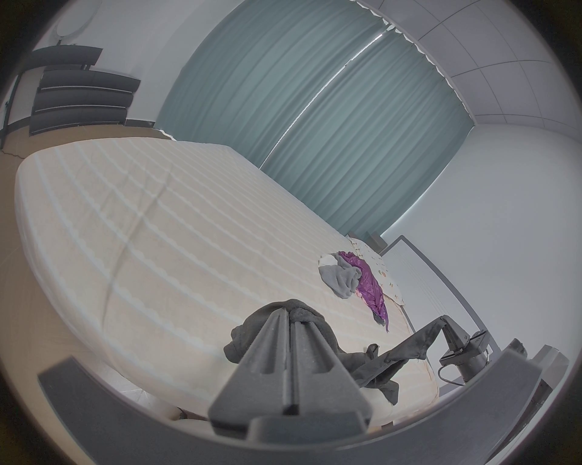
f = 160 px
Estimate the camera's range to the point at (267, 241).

About 0.570 meters from the camera.

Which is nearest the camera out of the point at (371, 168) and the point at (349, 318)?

Going with the point at (349, 318).

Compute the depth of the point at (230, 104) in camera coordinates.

The camera is 1.348 meters from the point at (230, 104).

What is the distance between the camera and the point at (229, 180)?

That's 0.740 meters.

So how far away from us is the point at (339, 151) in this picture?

Approximately 1.503 meters.

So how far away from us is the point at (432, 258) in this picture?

It's about 1.079 meters away.

